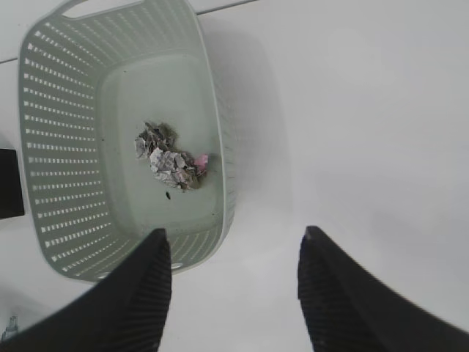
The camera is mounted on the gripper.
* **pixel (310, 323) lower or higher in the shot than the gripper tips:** Lower
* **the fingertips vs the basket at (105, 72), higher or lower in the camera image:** Lower
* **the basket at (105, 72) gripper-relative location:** Left: 123 mm, up: 4 mm and forward: 273 mm
